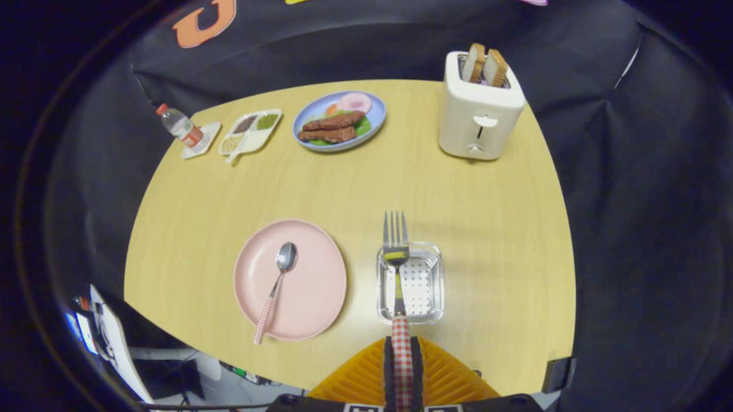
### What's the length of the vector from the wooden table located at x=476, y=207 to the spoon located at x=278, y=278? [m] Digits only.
0.364

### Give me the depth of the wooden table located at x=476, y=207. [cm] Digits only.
38.8

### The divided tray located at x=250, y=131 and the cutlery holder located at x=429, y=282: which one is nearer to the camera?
cutlery holder

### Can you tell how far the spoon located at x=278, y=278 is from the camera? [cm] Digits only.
36.6

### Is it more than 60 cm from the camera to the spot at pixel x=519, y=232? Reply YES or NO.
NO

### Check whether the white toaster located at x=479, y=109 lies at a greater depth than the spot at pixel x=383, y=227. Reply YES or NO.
NO

